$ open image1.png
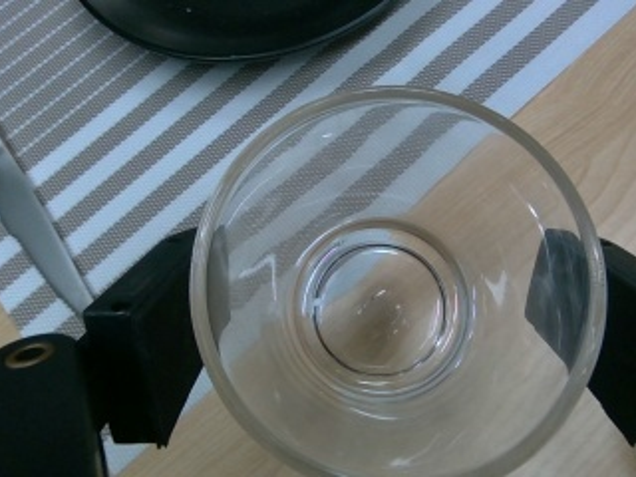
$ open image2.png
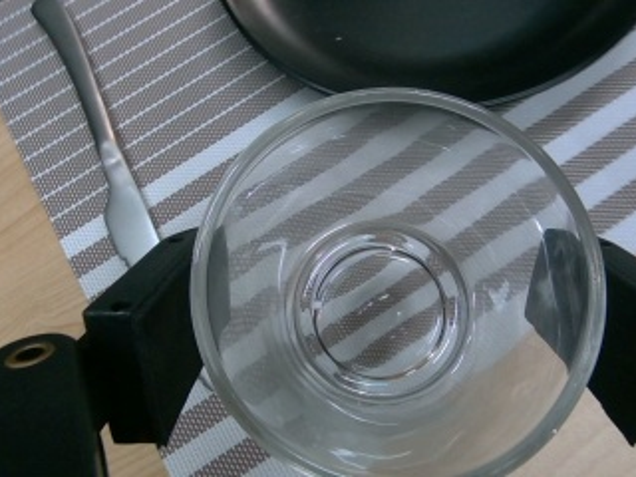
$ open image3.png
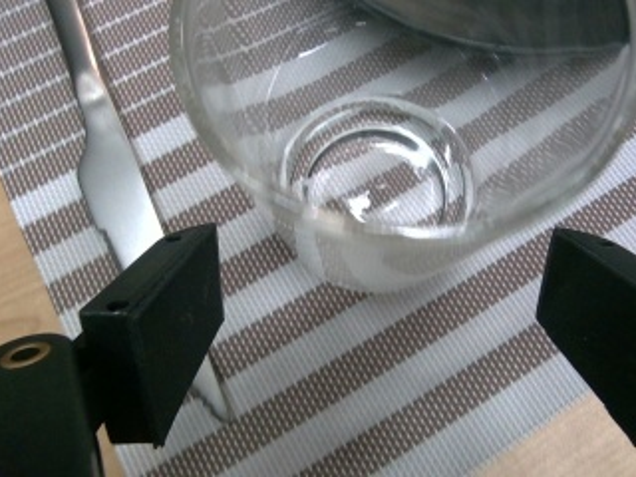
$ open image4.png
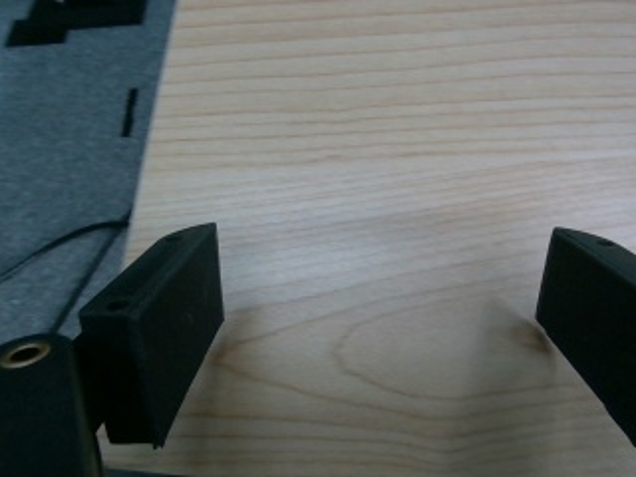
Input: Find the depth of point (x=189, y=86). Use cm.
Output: 15.1
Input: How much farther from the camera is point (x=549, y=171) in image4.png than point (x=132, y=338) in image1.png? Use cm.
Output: 5.5
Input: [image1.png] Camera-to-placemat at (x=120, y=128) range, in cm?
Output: 22.8
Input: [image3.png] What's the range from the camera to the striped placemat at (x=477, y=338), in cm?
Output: 13.2
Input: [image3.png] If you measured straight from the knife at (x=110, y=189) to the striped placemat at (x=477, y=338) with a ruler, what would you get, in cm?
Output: 13.0
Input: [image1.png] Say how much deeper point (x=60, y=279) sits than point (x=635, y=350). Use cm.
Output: 14.2
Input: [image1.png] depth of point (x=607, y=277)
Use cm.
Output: 7.5
